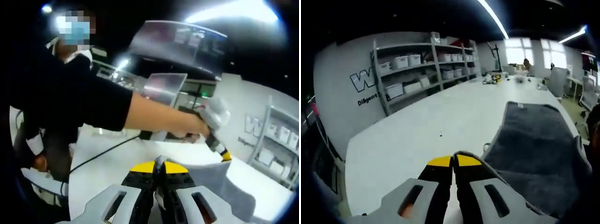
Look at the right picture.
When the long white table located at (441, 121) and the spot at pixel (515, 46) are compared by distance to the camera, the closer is the long white table located at (441, 121).
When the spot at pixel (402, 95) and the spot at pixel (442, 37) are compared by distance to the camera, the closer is the spot at pixel (402, 95).
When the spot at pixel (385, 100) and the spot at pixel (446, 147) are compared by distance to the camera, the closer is the spot at pixel (446, 147).
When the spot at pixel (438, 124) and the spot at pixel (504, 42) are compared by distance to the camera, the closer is the spot at pixel (438, 124).
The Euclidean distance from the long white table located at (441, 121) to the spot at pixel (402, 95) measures 179 centimeters.
